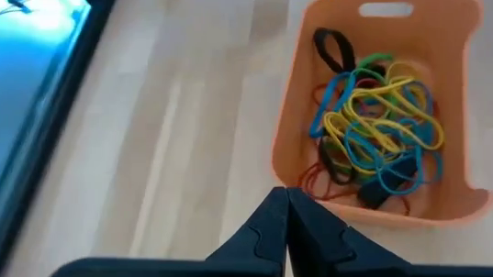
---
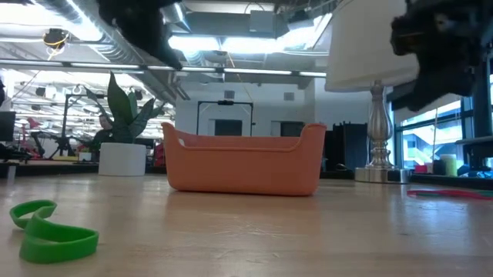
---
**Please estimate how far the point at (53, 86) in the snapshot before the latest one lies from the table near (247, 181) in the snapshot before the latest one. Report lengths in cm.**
roughly 31.7 centimeters

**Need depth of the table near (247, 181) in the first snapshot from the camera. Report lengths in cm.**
roughly 29.9 centimeters

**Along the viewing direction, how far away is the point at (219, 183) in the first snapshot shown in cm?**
roughly 30.6 centimeters

